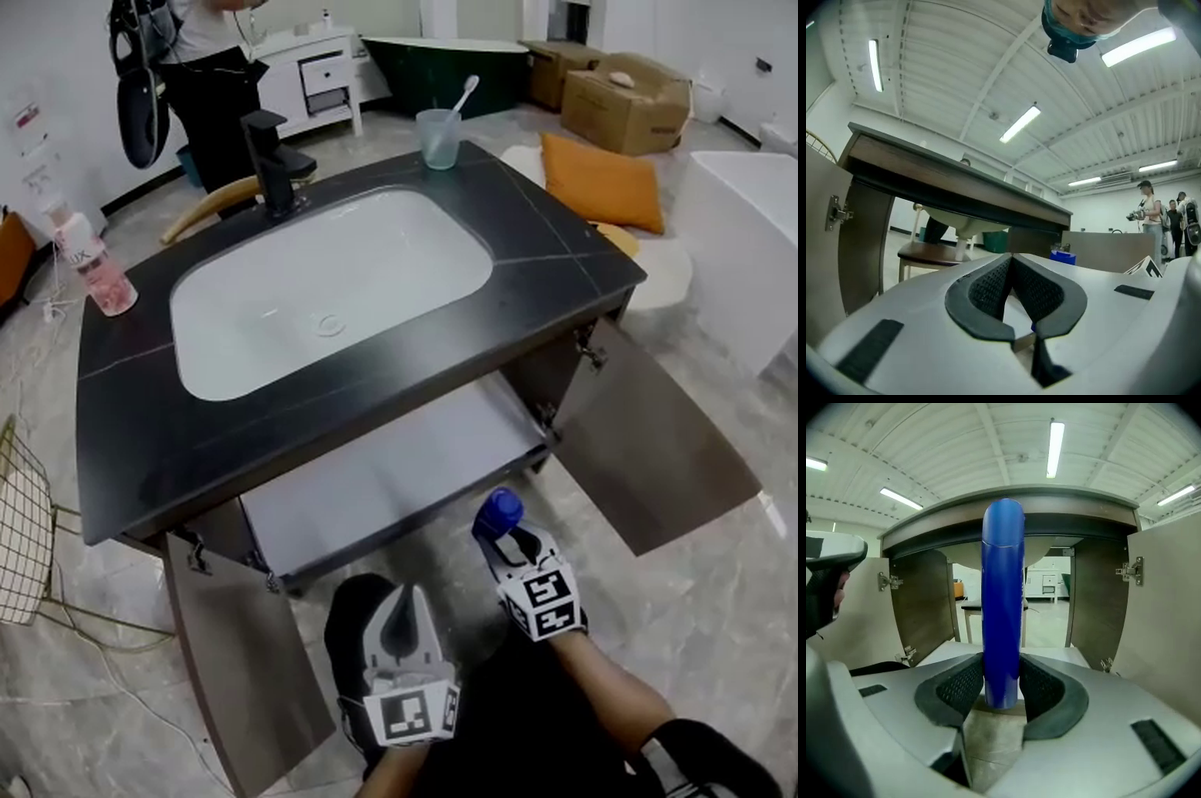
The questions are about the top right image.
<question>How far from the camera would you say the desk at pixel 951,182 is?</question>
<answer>Roughly 8.8 in</answer>
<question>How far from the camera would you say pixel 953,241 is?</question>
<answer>Roughly 88.7 in</answer>
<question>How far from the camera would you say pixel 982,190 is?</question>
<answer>Roughly 10.2 in</answer>
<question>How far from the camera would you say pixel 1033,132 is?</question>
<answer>Roughly 96.8 in</answer>
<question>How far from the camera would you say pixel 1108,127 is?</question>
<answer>Roughly 65.9 in</answer>
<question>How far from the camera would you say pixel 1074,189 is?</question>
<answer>Roughly 180.7 in</answer>
